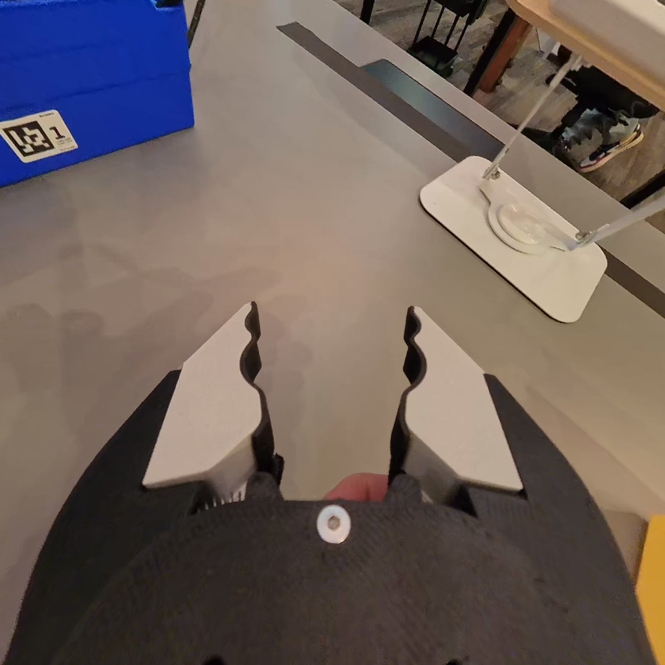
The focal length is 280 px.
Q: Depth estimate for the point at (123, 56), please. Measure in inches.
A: 8.6 in
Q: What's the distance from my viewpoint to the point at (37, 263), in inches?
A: 8.1 in
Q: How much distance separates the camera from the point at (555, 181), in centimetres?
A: 42.1 cm
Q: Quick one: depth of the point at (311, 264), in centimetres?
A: 26.1 cm
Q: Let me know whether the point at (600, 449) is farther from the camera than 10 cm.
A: yes
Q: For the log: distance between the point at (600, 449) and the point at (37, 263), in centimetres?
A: 48.1 cm
